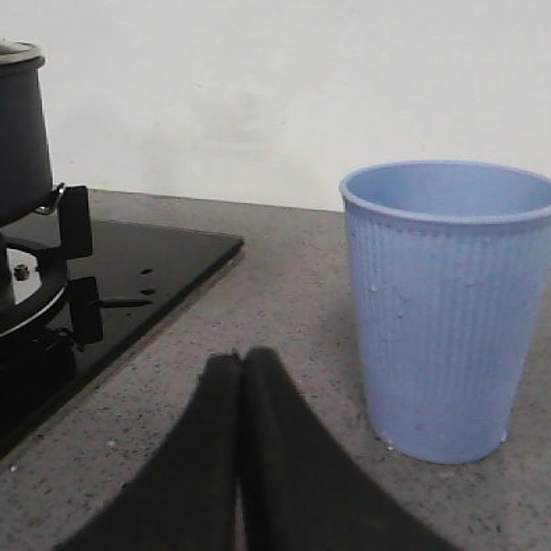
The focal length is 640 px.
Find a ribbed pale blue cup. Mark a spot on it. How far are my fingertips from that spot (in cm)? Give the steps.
Where the fingertips would meet: at (251, 398), depth ≈ 11.7 cm
Ribbed pale blue cup: at (451, 240), depth ≈ 21.1 cm
Ahead = object depth − fingertip depth = 21.1 − 11.7 = 9.4 cm
Right of the fingertips ≈ 6.6 cm
Down from the fingertips ≈ -2.6 cm
Straight-line distance = √(ahead² + right² + down²) = √(9.4² + 6.6² + (-2.6)²) = 11.8 cm
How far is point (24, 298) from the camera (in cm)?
38.6
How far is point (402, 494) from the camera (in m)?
0.240
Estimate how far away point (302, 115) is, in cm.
56.1
